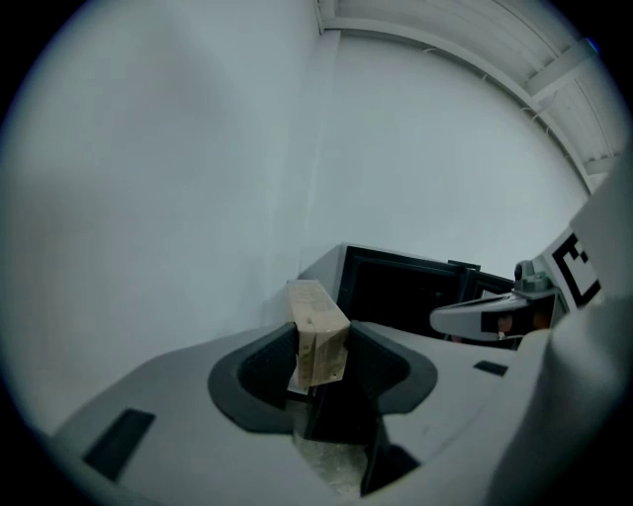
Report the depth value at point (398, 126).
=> It's roughly 59.8 centimeters from the lens.
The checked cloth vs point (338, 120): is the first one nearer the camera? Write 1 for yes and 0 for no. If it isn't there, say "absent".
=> absent
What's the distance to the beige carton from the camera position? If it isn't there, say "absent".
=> About 10.2 centimeters from the camera.
